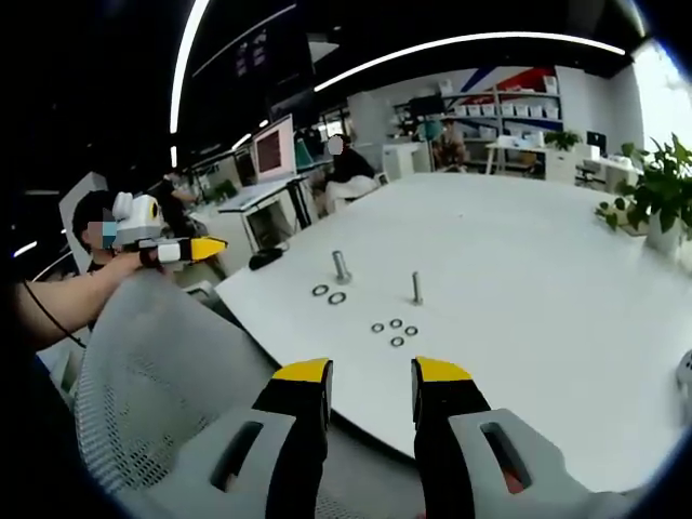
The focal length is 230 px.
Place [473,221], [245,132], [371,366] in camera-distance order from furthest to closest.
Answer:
[245,132] → [473,221] → [371,366]

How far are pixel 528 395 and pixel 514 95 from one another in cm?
617.5

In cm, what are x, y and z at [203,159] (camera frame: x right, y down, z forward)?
(-400.4, -252.0, 438.6)

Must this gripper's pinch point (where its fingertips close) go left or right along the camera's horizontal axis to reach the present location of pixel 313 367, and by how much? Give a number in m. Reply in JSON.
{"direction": "left", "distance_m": 0.033}

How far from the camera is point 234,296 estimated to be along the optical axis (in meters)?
0.512

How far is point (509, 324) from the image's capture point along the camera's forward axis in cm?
27.6

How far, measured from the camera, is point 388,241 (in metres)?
0.583

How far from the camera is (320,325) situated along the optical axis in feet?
1.215

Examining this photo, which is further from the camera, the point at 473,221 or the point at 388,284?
the point at 473,221

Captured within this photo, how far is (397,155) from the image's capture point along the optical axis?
3565 mm

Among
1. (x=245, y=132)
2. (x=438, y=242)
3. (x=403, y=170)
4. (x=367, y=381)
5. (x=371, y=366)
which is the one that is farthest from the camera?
(x=245, y=132)

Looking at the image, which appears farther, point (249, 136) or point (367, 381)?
point (249, 136)

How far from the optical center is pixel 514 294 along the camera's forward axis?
32.3 centimetres

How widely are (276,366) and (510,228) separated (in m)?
0.616

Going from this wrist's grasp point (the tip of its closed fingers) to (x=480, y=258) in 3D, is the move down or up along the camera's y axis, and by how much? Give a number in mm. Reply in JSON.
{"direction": "up", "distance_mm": 55}

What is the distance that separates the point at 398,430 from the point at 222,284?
23.79 inches

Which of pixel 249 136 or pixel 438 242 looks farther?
pixel 249 136

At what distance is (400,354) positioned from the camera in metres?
0.290

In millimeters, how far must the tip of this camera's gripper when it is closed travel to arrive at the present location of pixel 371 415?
156

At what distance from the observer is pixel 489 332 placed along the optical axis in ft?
0.912

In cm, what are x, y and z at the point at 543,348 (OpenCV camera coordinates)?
(24.9, 12.3, 22.0)

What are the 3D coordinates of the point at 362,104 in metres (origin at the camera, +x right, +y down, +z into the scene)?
(0.037, -4.218, 5.225)

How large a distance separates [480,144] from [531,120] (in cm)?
155.2

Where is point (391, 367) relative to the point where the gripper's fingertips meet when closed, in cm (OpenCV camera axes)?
(2.9, 8.7, 14.8)

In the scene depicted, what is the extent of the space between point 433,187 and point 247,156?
4.851 metres

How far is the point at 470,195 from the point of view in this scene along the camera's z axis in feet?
2.557

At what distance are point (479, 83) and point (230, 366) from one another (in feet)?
21.924
